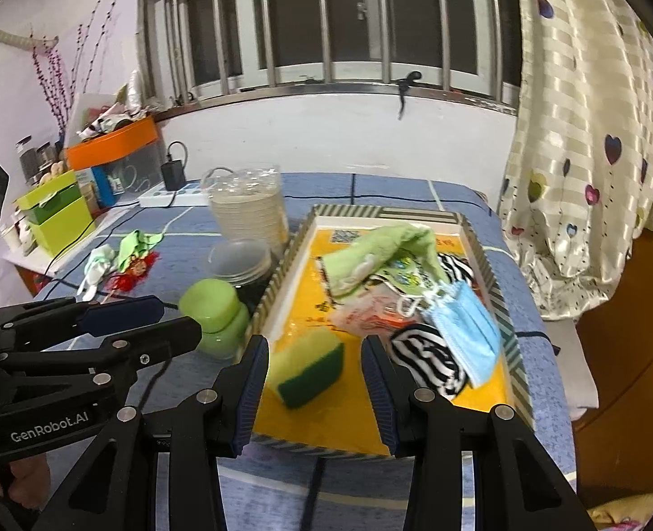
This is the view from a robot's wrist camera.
Find the distance between pixel [290, 510] and the camera. Answer: 124 millimeters
Pixel [254, 38] is how far from the camera? Answer: 556 millimeters
Guess how far pixel [462, 334] is from the lens. Answer: 191 millimeters
For pixel [430, 176] and pixel [356, 506], whose distance to the camera is larger? Answer: pixel [430, 176]
Report the point-to-point distance between pixel [390, 165] and pixel [411, 281]. Answer: 458 millimeters
Is pixel [411, 281] nearer the camera than pixel [390, 165], or is it the reverse? Answer: pixel [411, 281]
How long would a straight line from pixel [430, 176] to pixel [254, 38] be? Answer: 613 millimeters
